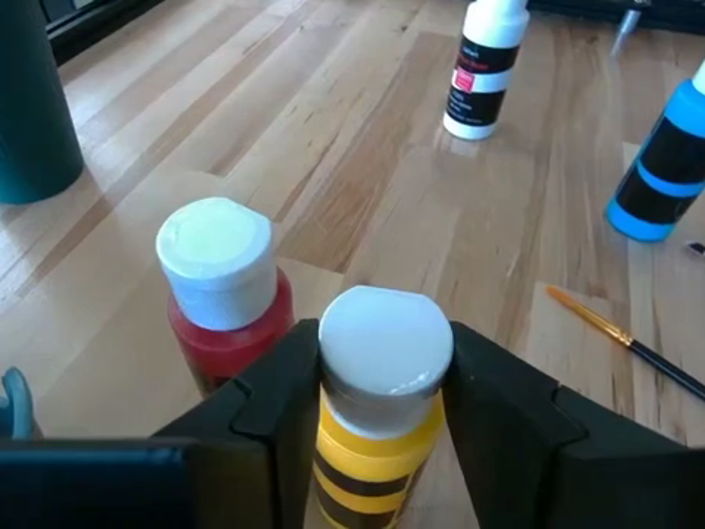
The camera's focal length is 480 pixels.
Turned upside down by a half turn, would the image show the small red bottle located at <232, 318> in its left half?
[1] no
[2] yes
1
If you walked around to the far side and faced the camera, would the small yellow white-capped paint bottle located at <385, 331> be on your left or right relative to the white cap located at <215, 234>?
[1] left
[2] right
1
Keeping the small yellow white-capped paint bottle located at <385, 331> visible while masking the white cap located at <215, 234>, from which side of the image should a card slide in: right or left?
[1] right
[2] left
2
